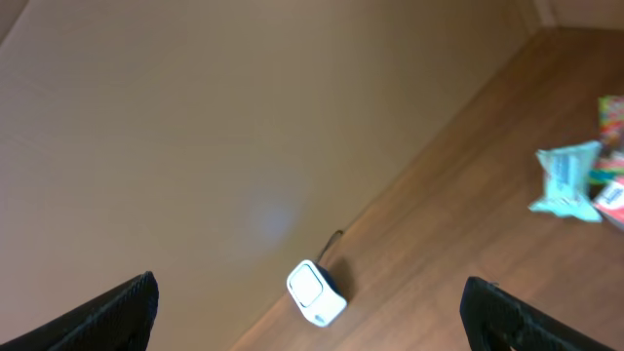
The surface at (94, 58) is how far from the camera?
About 51.0 centimeters.

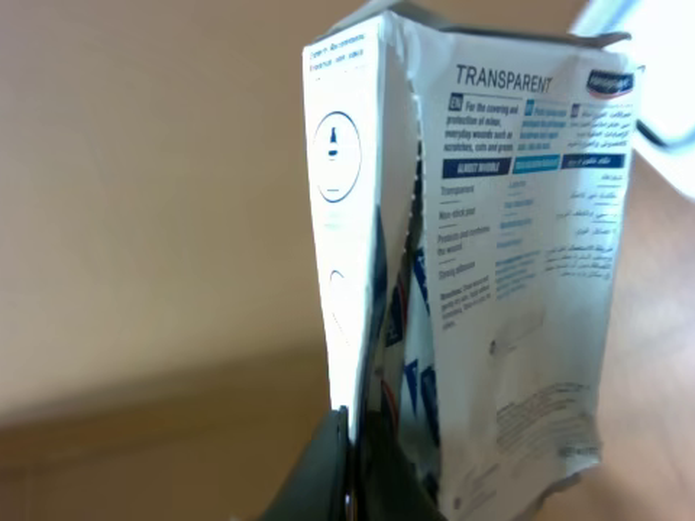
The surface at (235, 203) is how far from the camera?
About 44.4 centimeters.

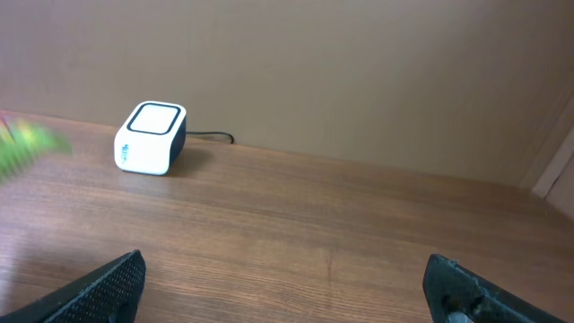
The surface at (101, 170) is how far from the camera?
About 46.7 centimeters.

